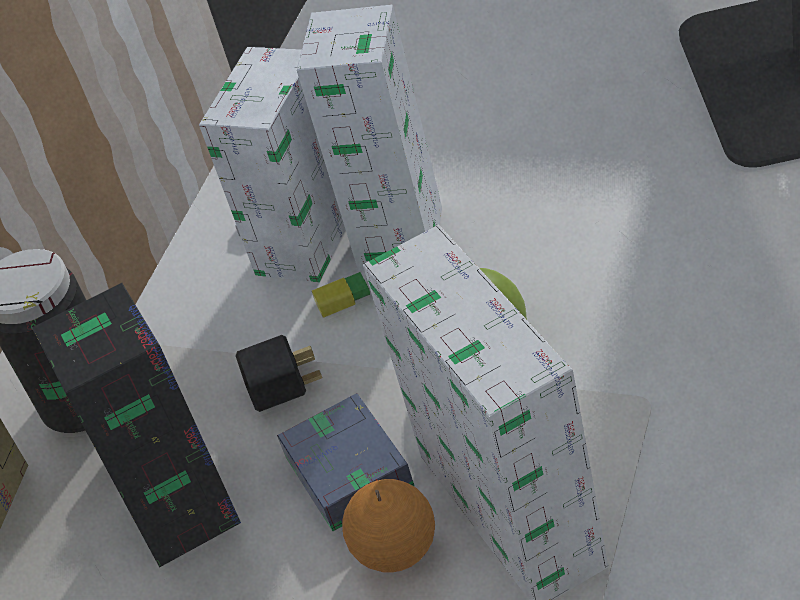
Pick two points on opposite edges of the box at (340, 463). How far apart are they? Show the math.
Physical span ≈ 7.2 cm
Opposite edges: (303, 484), (388, 437)
Span in pixels = √((388 - 303)² + (484 - 437)²) = 97 px
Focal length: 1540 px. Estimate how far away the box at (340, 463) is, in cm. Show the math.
Depth = focal length × physical span / span in pixels = 1540 × 7.2 / 97 = 114.3 cm
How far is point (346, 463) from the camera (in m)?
1.127
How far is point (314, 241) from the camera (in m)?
1.292
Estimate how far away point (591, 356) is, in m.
1.193
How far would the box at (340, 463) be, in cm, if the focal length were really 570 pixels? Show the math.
Depth = focal length × physical span / span in pixels = 570 × 7.2 / 97 = 42.3 cm
